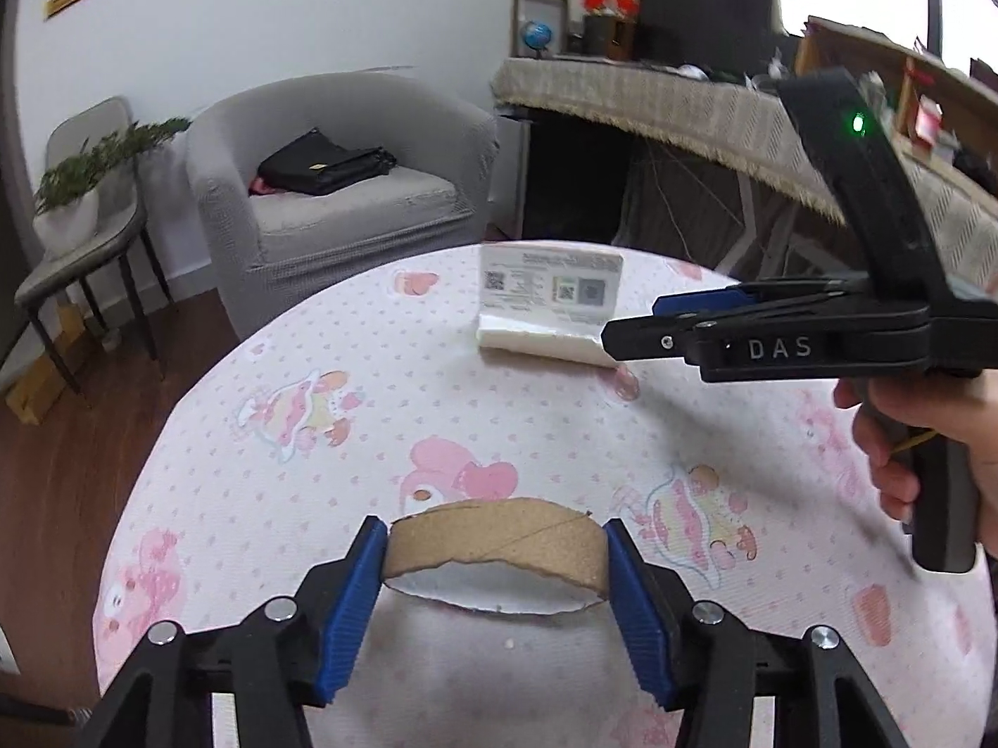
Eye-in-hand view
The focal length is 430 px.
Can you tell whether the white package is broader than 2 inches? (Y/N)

Y

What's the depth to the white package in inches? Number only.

8.9

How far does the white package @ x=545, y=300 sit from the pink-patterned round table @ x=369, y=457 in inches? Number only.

4.8

